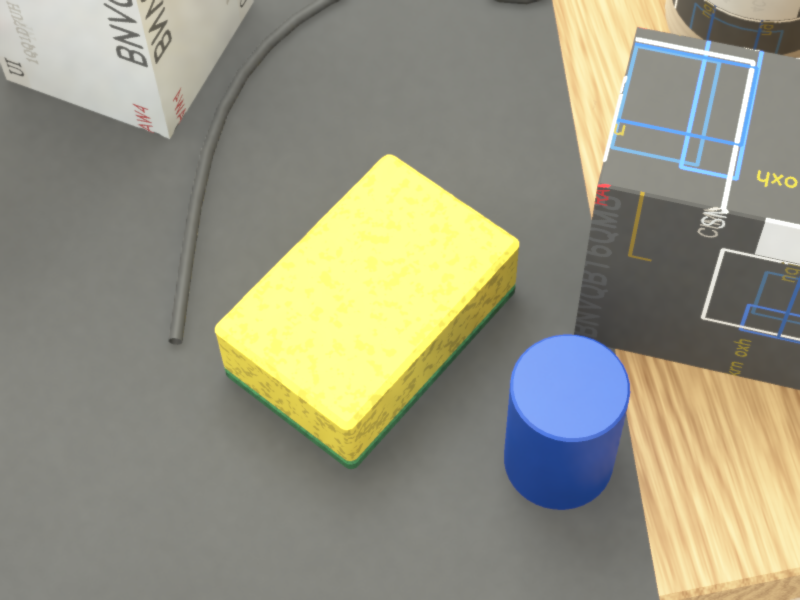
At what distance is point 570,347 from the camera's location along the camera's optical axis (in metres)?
0.522

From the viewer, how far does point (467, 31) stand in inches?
25.81

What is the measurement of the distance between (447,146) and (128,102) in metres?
0.121

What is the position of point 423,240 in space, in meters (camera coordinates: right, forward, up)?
(0.008, 0.567, 0.020)

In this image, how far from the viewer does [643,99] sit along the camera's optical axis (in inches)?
20.26

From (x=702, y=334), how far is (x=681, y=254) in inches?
1.93

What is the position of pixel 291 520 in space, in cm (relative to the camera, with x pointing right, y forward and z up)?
(-3.6, 55.5, -7.4)

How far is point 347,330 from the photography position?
55.1 centimetres

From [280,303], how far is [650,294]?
0.405 ft

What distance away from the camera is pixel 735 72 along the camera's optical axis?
51.9cm

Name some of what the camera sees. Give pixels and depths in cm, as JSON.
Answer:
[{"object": "sponge", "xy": [368, 309], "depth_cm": 55.5}]

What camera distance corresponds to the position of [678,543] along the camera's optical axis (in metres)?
0.549

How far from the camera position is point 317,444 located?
566mm

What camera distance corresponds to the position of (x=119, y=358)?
0.586 m

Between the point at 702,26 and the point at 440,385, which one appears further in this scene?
the point at 702,26

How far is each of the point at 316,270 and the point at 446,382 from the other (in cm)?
6.2

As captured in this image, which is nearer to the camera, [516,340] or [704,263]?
[704,263]

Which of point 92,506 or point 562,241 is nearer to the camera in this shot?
point 92,506
